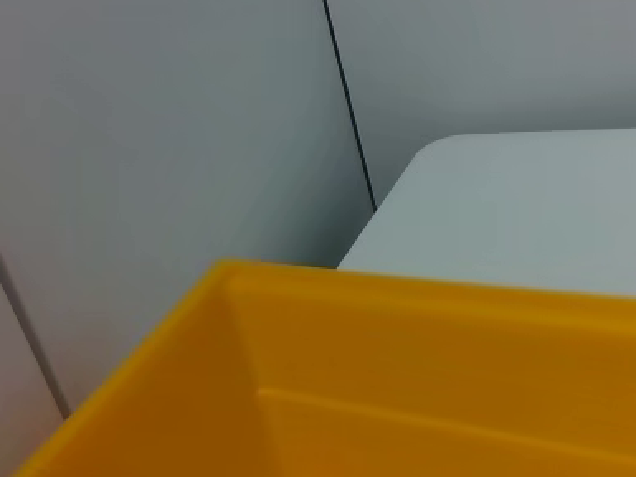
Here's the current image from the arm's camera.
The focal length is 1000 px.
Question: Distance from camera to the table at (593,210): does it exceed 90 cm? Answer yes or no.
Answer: no

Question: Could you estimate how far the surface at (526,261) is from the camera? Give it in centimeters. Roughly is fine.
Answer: 57

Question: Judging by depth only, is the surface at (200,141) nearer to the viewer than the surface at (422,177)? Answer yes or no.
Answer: yes

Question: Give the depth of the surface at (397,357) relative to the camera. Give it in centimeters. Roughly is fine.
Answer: 38

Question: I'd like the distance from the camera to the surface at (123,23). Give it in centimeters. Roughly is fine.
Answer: 47

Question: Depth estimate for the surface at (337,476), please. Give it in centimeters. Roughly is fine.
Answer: 43

